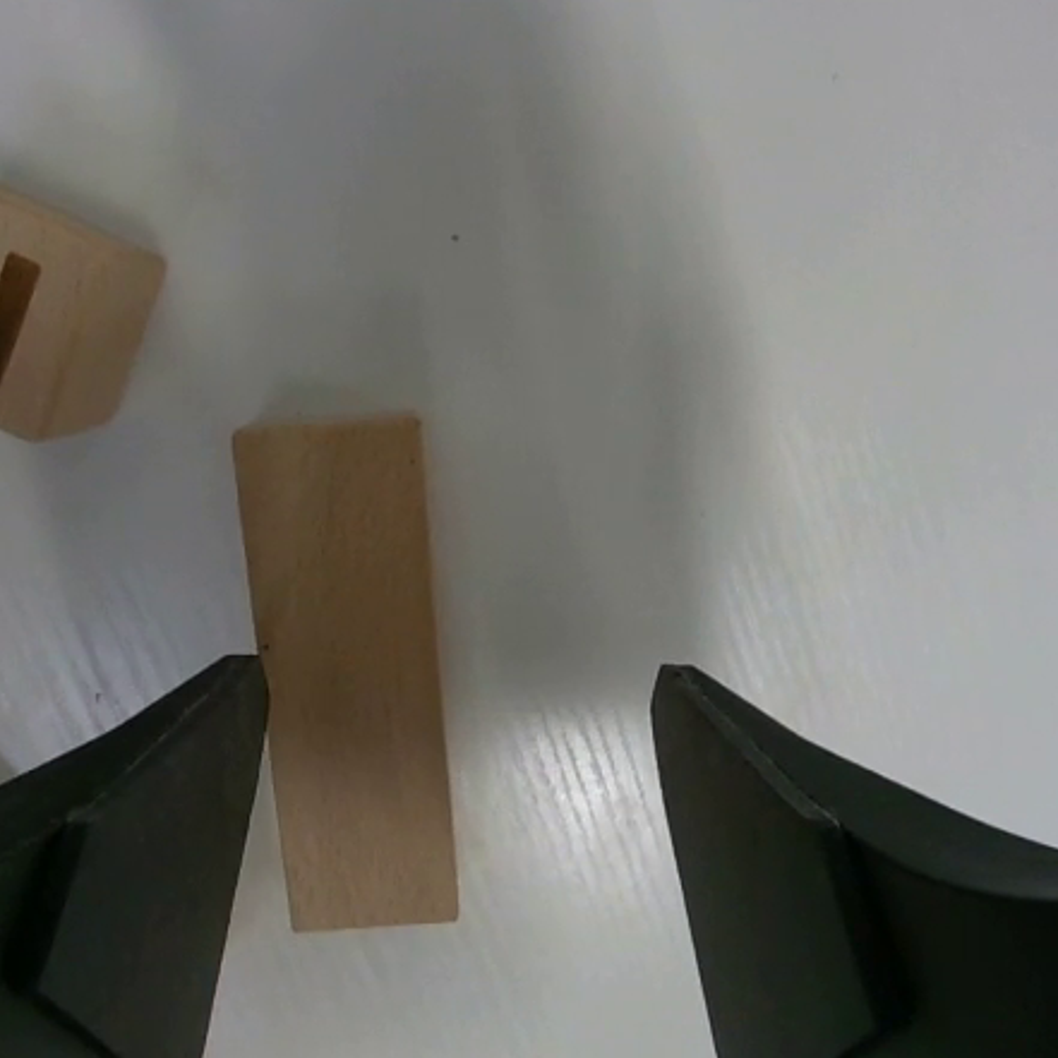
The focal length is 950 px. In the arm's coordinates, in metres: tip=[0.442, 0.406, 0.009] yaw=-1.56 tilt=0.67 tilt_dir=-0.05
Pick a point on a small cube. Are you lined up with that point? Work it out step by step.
Small cube: at (1, 310)
Spot straight below the gripper: (449, 673)
Gap right in the picture ≈ -0.060 m
Gap up in the picture ≈ 0.058 m
Picture right, in the arm's axes = (cos(yaw), sin(yaw)) = (cos(-1.56), sin(-1.56)) = (0.011, -1.000)
Picture up, in the arm's axes = (-sin(yaw), cos(yaw)) = (1.000, 0.011)
Move = gap right × picture right + gap up × picture up = -0.060 × (0.011, -1.000) + 0.058 × (1.000, 0.011) = (0.057, 0.061) m
Target = tip + move = (0.442, 0.406) + (0.057, 0.061) = (0.499, 0.467) m
Length of the move = √(0.057² + 0.061²) = 0.083 m
Lined up (within 0.02 m)? 0.083 ≥ 0.02, so no
